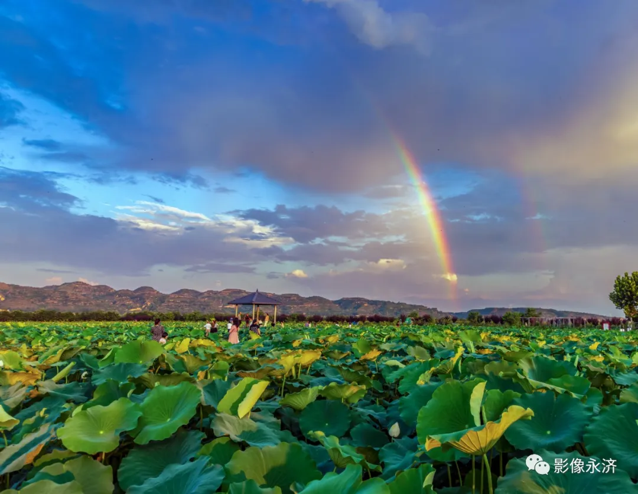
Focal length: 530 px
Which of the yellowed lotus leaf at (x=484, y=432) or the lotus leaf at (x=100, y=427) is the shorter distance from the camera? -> The yellowed lotus leaf
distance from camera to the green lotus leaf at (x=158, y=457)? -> 2.451 m
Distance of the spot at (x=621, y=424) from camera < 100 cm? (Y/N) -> N
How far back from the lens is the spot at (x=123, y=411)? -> 2.509 m
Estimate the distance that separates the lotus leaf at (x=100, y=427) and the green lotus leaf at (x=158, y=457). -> 0.316 m
